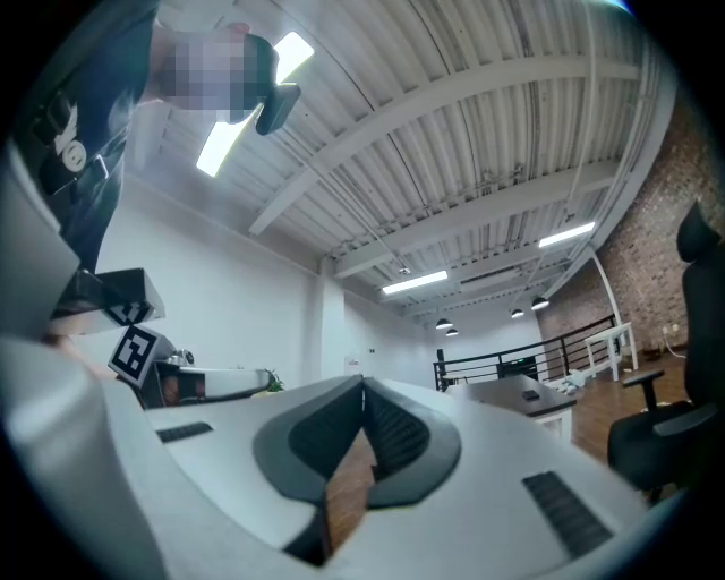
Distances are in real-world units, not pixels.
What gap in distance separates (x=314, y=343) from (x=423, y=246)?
2.331m

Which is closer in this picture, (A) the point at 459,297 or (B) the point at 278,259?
(B) the point at 278,259

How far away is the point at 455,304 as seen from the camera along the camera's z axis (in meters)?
5.408

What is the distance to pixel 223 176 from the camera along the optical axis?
1546mm

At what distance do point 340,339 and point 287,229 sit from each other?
2.096m

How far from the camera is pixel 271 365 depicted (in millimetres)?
2077

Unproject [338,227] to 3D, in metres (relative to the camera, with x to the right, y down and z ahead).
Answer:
(-0.385, -0.986, 2.621)

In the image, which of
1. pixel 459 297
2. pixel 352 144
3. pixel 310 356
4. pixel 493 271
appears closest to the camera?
pixel 352 144

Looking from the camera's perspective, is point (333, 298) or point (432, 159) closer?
point (432, 159)

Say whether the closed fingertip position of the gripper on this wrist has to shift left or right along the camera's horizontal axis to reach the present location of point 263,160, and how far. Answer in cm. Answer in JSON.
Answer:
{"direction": "left", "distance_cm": 111.8}

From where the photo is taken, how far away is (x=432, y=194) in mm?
2060

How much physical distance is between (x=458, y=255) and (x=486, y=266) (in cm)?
85.8

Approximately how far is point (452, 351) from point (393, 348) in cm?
297.3

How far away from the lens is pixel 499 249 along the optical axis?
3.204 meters

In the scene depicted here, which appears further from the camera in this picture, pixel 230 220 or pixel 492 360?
pixel 492 360

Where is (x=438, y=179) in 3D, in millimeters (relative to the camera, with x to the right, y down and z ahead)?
(984, -1395, 1844)

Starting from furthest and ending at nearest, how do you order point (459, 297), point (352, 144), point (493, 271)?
1. point (459, 297)
2. point (493, 271)
3. point (352, 144)

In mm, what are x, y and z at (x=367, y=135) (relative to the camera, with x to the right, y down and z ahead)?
(47, -1300, 1150)

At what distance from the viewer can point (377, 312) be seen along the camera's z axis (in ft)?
15.728

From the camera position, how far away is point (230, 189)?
1747 mm

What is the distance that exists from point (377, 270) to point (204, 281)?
3.212 meters

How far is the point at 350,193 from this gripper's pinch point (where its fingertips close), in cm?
230.6

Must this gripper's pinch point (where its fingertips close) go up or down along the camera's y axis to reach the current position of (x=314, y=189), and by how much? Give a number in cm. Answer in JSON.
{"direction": "up", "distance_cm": 132.2}

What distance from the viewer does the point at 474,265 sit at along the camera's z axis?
3638 mm

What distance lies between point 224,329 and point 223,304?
1.021 ft

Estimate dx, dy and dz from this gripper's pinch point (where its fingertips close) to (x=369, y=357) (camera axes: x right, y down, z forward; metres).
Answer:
(0.196, 1.622, 3.822)

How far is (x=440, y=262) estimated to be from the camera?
3.631 metres
